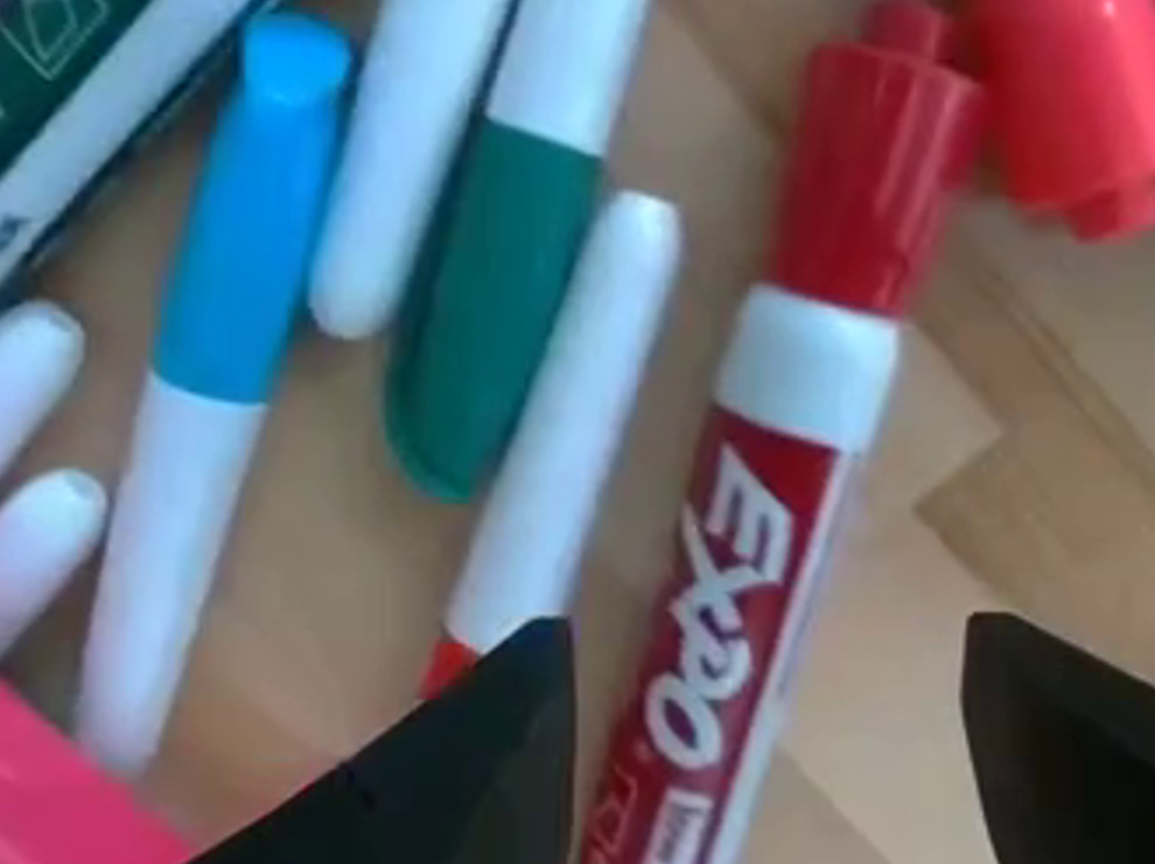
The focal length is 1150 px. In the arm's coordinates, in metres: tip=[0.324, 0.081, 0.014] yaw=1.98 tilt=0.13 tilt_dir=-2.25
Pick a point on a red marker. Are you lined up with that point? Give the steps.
Red marker: at (740, 575)
Spot straight below the gripper: (796, 648)
Offset right in the picture ≈ -0.005 m
Offset up in the picture ≈ 0.008 m
Picture right, in the arm's axes = (cos(yaw), sin(yaw)) = (cos(1.98), sin(1.98)) = (-0.398, 0.917)
Picture up, in the arm's axes = (-sin(yaw), cos(yaw)) = (-0.917, -0.398)
Move = offset right × picture right + offset up × picture up = -0.005 × (-0.398, 0.917) + 0.008 × (-0.917, -0.398) = (-0.005, -0.008) m
Target = tip + move = (0.324, 0.081) + (-0.005, -0.008) = (0.319, 0.073) m
Length of the move = √((-0.005)² + (-0.008)²) = 0.009 m
Lined up (within 0.02 m)? 0.009 < 0.02, so yes
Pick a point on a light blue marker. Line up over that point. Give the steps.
Light blue marker: at (211, 386)
Spot straight below the gripper: (796, 648)
Offset right in the picture ≈ -0.059 m
Offset up in the picture ≈ 0.027 m
Picture right, in the arm's axes = (cos(yaw), sin(yaw)) = (cos(1.98), sin(1.98)) = (-0.398, 0.917)
Picture up, in the arm's axes = (-sin(yaw), cos(yaw)) = (-0.917, -0.398)
Move = offset right × picture right + offset up × picture up = -0.059 × (-0.398, 0.917) + 0.027 × (-0.917, -0.398) = (-0.001, -0.065) m
Target = tip + move = (0.324, 0.081) + (-0.001, -0.065) = (0.323, 0.016) m
Length of the move = √((-0.001)² + (-0.065)²) = 0.065 m
Lined up already (within 0.02 m)? 0.065 ≥ 0.02, so no
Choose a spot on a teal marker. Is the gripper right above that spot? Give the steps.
Teal marker: at (509, 246)
Spot straight below the gripper: (796, 648)
Offset right in the picture ≈ -0.029 m
Offset up in the picture ≈ 0.040 m
Picture right, in the arm's axes = (cos(yaw), sin(yaw)) = (cos(1.98), sin(1.98)) = (-0.398, 0.917)
Picture up, in the arm's axes = (-sin(yaw), cos(yaw)) = (-0.917, -0.398)
Move = offset right × picture right + offset up × picture up = -0.029 × (-0.398, 0.917) + 0.040 × (-0.917, -0.398) = (-0.025, -0.043) m
Target = tip + move = (0.324, 0.081) + (-0.025, -0.043) = (0.299, 0.038) m
Length of the move = √((-0.025)² + (-0.043)²) = 0.050 m
Lined up (within 0.02 m)? 0.050 ≥ 0.02, so no
